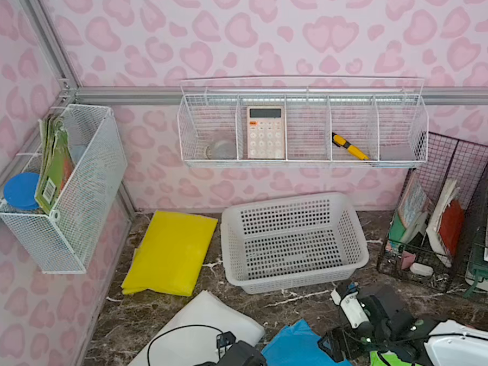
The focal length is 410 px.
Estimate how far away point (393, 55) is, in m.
0.928
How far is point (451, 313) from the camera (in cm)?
100.4
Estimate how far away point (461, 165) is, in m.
1.102
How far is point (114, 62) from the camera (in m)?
0.926
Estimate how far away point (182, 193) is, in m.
1.227
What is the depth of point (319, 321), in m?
0.995
